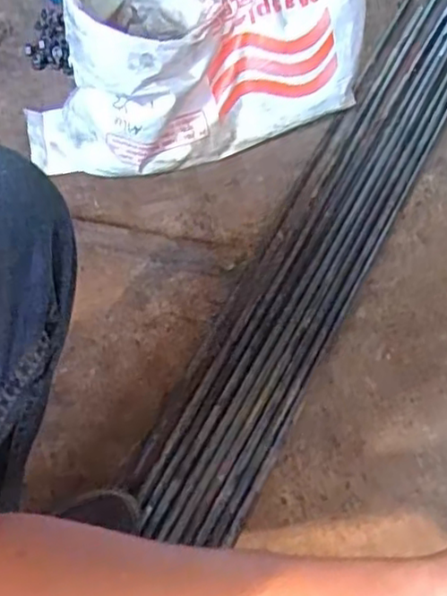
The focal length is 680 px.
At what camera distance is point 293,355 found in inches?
31.67

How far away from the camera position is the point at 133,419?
75.6cm

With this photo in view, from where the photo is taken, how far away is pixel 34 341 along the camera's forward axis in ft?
1.134

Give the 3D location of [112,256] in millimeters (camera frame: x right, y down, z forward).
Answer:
(-144, -53, 869)

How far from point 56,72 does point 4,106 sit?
4.30 inches

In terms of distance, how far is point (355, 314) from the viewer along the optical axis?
33.15 inches

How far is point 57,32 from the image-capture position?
3.471 feet

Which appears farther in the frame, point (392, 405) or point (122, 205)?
point (122, 205)

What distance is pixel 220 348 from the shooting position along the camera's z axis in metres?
0.805

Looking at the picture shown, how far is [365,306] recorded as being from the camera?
85.0 centimetres

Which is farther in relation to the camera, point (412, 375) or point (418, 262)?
point (418, 262)

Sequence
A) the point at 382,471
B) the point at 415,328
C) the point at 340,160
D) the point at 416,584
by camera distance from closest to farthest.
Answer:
the point at 416,584
the point at 382,471
the point at 415,328
the point at 340,160

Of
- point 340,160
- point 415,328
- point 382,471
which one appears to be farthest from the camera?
point 340,160

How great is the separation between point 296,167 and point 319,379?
12.96 inches

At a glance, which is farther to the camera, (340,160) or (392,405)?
(340,160)

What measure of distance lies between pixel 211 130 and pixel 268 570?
2.340 feet

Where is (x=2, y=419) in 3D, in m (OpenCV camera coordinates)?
(-0.115, 0.064, 0.348)

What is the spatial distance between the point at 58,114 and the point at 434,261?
0.561m

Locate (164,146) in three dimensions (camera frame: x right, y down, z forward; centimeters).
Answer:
(-8.0, -20.5, 90.7)

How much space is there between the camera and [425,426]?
78.0cm

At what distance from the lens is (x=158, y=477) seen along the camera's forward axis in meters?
0.720

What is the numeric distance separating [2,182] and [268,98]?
26.13 inches

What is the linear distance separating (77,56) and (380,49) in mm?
525
